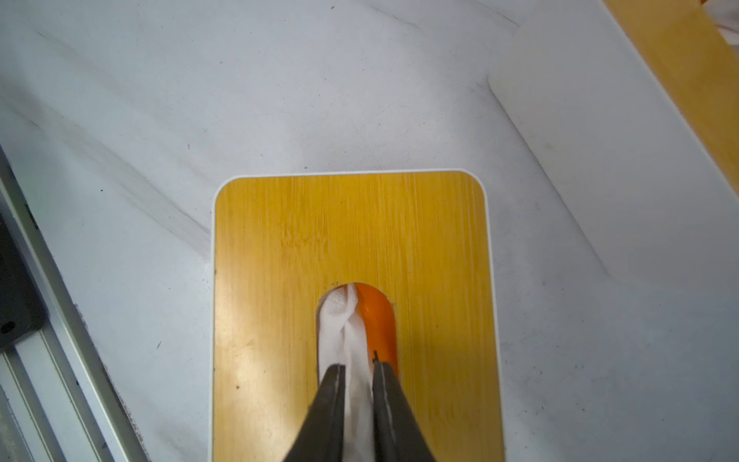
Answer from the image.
Is the spot at pixel x=291, y=383 less than 300 millimetres away from where the picture was taken? Reply YES or NO. YES
The spot at pixel x=375, y=394 vs the spot at pixel x=550, y=15: is the first one nearer the camera? Reply YES or NO. YES
Say how far the spot at pixel x=504, y=246 is from the spot at pixel x=550, y=15. 148 millimetres
What distance is the spot at pixel x=265, y=97 from the camera at? 226 millimetres
So how far away from us is the spot at pixel x=268, y=255 in this picture? 116 millimetres
How far from the camera would you say the spot at pixel x=504, y=246 is? 220 millimetres
the depth at the spot at pixel x=203, y=194? 215 millimetres
